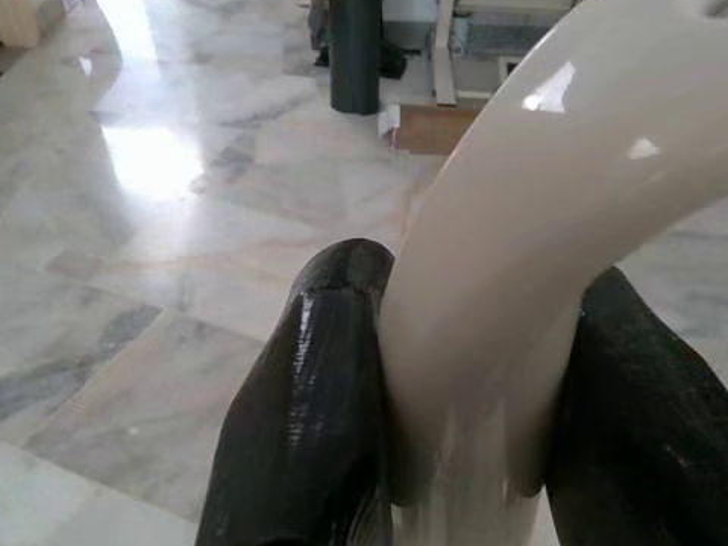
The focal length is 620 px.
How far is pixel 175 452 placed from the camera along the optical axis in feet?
2.849

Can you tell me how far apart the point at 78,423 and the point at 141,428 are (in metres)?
0.095

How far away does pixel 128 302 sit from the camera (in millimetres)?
1072

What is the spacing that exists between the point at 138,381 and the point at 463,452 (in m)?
0.967

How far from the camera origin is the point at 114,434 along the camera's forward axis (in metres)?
0.888

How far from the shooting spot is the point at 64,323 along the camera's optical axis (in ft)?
3.394

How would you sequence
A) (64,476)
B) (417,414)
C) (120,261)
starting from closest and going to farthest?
(417,414)
(64,476)
(120,261)

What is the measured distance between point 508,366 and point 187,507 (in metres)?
0.851

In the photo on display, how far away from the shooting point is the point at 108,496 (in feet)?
2.710

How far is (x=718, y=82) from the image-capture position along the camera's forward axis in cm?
7.2

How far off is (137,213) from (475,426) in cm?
128.8

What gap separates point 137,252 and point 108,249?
5.7 cm

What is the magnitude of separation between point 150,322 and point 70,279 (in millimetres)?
198

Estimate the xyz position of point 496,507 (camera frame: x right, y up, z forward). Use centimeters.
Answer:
(1.7, -2.9, 7.6)

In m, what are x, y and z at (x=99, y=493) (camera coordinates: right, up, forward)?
(-0.355, -0.296, 0.828)

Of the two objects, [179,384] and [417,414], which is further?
[179,384]

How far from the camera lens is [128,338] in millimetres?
1012

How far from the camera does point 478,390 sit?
0.062 m

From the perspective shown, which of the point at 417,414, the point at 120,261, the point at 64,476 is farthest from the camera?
the point at 120,261

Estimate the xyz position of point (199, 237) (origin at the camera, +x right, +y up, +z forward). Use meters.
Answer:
(-0.321, 0.070, 1.204)

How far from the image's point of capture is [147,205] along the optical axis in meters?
1.277

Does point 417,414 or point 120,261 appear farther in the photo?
point 120,261
